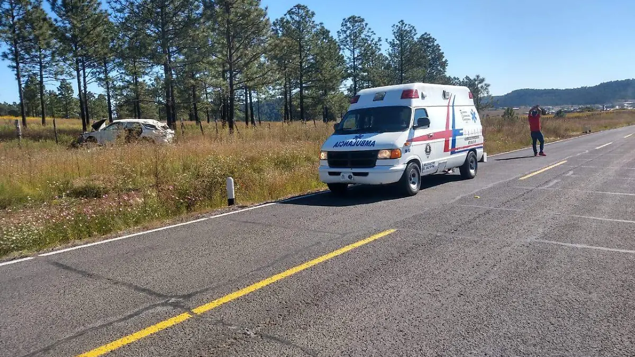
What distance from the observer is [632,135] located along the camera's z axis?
33250 mm

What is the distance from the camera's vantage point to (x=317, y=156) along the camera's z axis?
16188 mm

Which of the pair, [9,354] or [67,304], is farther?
[67,304]

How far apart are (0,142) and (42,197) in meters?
17.6

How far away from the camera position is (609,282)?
4.54 metres

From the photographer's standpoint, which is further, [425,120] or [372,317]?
[425,120]

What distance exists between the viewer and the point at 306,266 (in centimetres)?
520

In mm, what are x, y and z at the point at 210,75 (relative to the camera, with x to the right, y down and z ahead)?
(-7955, -7659, 32562)

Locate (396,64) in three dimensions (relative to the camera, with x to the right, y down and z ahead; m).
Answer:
(9.70, -14.11, 53.88)

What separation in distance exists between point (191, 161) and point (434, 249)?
365 inches

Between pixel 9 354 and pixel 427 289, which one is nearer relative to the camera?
pixel 9 354

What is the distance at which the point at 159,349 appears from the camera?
338 cm

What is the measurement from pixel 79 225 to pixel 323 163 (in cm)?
514

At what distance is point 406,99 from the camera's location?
34.4ft

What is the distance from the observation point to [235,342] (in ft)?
11.3

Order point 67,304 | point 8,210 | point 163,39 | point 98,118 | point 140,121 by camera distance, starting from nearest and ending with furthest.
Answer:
1. point 67,304
2. point 8,210
3. point 140,121
4. point 163,39
5. point 98,118

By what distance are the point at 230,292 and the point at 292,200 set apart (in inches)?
220

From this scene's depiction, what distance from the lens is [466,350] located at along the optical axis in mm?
3264

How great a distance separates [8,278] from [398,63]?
5252 cm

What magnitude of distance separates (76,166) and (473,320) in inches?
460

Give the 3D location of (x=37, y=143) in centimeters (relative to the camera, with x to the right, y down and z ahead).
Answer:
(-1490, -186, 2320)

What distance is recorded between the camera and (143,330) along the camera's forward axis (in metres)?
3.69

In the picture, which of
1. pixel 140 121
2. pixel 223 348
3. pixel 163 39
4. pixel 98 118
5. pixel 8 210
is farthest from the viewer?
pixel 98 118
